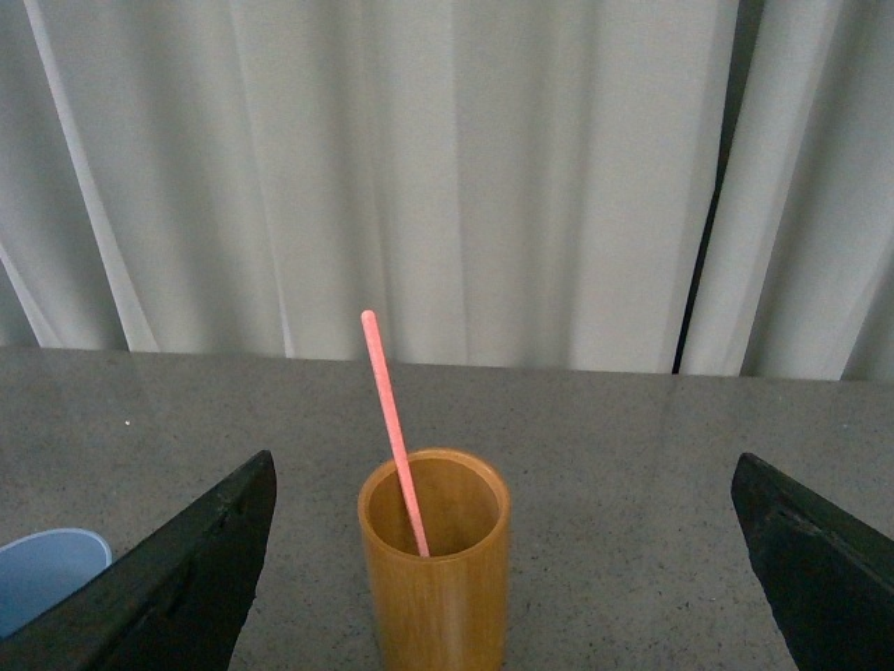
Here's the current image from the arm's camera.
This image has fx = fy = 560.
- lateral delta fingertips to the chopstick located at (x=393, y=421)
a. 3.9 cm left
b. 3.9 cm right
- a
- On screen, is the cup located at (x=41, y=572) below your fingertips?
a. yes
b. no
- a
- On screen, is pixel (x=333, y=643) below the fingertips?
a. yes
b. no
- a
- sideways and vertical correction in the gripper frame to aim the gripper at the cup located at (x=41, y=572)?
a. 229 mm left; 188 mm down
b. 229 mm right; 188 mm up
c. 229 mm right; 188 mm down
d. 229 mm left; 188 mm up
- a
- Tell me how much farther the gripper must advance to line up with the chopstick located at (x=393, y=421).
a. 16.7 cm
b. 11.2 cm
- a
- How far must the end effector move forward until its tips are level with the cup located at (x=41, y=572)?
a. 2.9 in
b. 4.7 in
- b
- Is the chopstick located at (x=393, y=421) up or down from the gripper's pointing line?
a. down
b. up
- a
